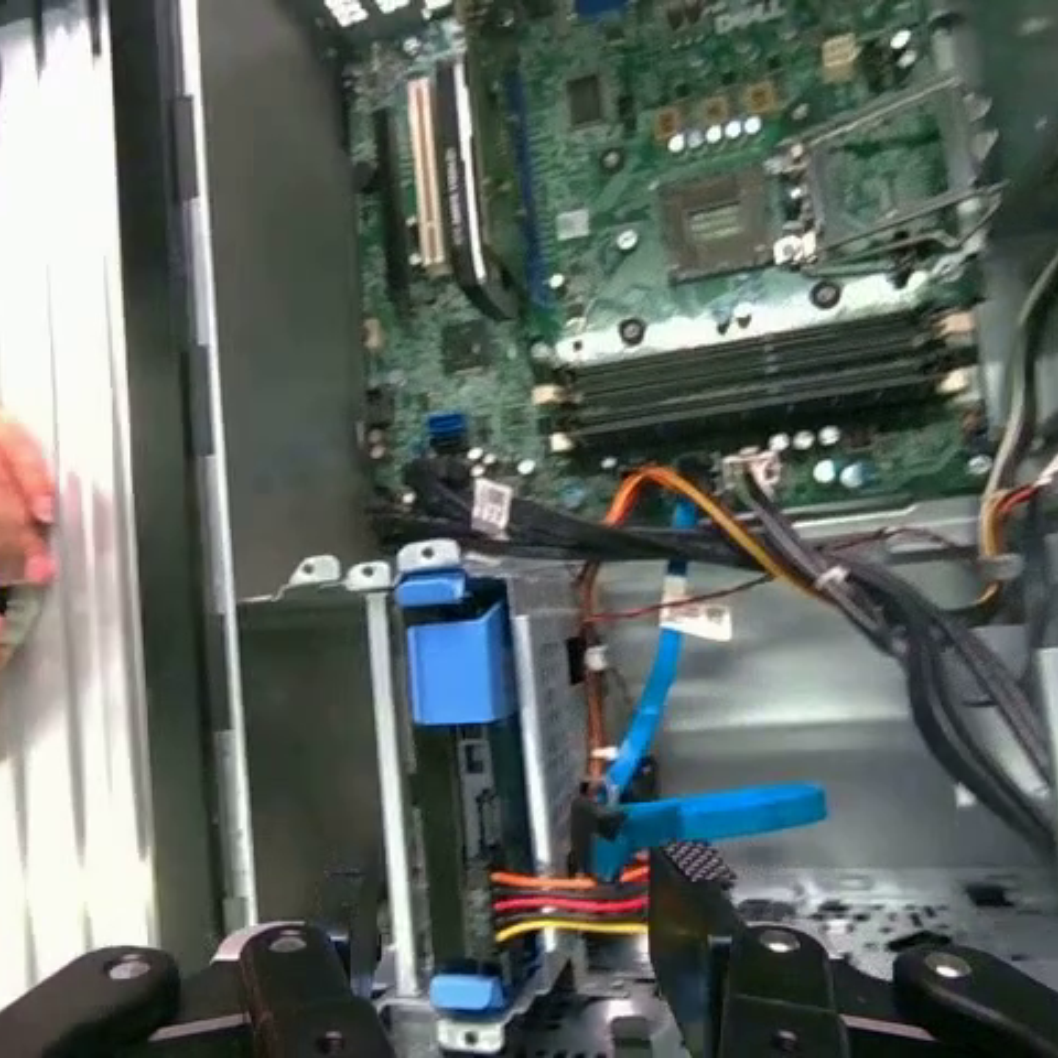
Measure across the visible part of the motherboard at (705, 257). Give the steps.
Real size ≈ 25.0 cm
Endpoints: (362, 257), (975, 257)
Apparent size = 975 - 362 = 613 px
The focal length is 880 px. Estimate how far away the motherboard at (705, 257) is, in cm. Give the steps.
Distance from the camera = focal length × real size / apparent size = 880 × 25.0 / 613 = 35.9 cm
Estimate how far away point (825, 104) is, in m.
0.338
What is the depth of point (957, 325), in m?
0.302
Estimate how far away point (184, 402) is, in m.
0.244
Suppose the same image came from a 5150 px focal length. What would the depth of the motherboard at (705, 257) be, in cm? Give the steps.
Distance from the camera = focal length × real size / apparent size = 5150 × 25.0 / 613 = 210.0 cm
